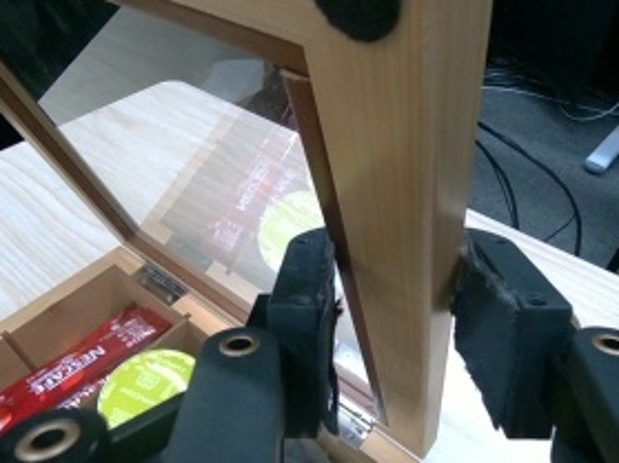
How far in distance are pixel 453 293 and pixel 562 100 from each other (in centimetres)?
205.4

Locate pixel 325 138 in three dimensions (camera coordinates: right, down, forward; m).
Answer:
(0.002, -0.014, 0.072)

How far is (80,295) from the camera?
0.305m

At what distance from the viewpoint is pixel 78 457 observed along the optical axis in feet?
0.179

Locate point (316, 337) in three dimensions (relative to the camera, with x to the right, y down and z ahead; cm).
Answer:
(0.1, 1.6, 7.2)

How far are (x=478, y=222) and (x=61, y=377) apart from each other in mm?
347

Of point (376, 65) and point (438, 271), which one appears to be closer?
point (376, 65)

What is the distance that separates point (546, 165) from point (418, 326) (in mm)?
1661

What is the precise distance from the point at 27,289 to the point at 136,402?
0.698 ft

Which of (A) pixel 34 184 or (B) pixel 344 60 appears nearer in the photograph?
(B) pixel 344 60

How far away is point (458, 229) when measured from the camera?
8.2 cm

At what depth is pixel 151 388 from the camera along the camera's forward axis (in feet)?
0.817

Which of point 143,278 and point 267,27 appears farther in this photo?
point 143,278

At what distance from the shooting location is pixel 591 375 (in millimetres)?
58

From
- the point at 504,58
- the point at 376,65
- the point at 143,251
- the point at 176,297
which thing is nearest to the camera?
the point at 376,65

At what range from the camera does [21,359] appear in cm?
29.2

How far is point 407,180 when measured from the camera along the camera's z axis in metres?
0.068

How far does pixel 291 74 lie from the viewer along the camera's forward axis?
6.6 cm

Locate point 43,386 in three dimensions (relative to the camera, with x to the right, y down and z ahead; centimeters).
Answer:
(-14.3, 8.4, 27.3)

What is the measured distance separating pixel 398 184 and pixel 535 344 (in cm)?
3.2

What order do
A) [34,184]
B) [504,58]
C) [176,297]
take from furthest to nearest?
1. [504,58]
2. [34,184]
3. [176,297]

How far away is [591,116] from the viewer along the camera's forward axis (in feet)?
5.652

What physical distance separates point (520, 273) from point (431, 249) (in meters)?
0.016
